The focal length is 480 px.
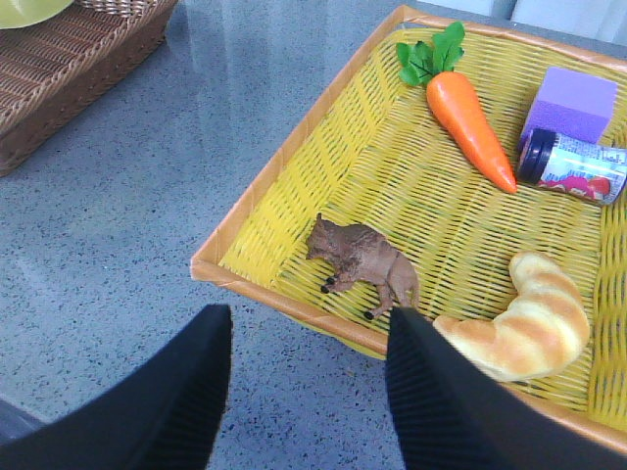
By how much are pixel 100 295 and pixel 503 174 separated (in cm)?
34.1

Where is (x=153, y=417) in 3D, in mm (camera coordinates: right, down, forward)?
(-22, 27, 67)

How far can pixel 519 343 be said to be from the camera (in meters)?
0.293

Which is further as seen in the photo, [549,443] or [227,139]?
[227,139]

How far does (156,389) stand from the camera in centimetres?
7.6

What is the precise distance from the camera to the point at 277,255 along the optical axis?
1.133 ft

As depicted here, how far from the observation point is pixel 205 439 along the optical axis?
0.066 metres

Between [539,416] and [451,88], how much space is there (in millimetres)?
425

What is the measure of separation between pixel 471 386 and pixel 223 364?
0.042 m

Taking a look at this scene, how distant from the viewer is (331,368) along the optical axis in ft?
1.060

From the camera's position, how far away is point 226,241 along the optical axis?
0.297 meters

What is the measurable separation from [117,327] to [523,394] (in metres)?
0.261

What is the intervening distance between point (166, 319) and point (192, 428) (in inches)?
11.65

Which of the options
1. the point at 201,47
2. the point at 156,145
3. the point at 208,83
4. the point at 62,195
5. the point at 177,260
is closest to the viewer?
the point at 177,260

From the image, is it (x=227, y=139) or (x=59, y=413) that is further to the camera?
(x=227, y=139)

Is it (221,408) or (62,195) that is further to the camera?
(62,195)

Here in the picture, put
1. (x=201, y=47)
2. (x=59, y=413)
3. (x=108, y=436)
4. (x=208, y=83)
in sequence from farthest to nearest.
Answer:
(x=201, y=47) → (x=208, y=83) → (x=59, y=413) → (x=108, y=436)

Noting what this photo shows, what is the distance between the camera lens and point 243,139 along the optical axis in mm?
469

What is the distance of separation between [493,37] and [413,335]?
470 mm

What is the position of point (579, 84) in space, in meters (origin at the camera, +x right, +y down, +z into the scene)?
(0.237, -0.123, 0.429)

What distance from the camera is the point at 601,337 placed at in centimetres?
32.8

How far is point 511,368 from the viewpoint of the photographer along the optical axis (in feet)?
0.959

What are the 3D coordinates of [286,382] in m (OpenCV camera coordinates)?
(-0.015, 0.104, 0.316)
